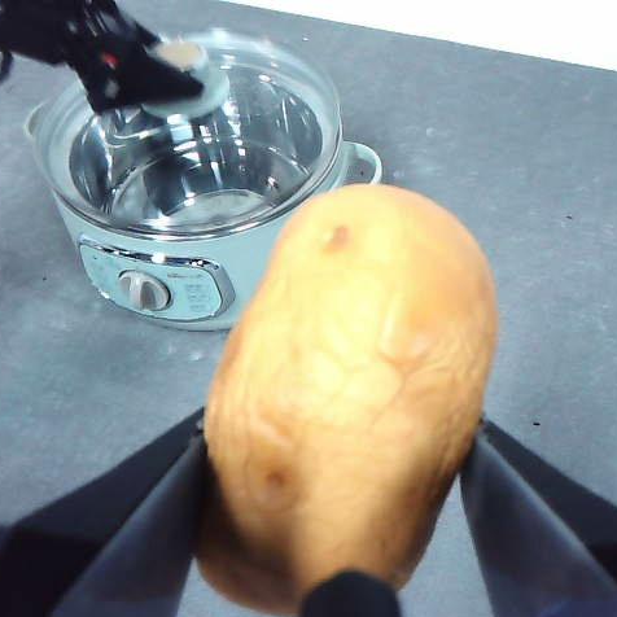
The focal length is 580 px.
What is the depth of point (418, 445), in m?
0.097
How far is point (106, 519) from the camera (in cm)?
8.2
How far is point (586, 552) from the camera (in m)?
0.078
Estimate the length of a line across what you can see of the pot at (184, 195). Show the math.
Physical size ≈ 24.8 cm
Edge pixels: (80, 250), (336, 89)
Size in the image = √((336 - 80)² + (250 - 89)²) = 302 px
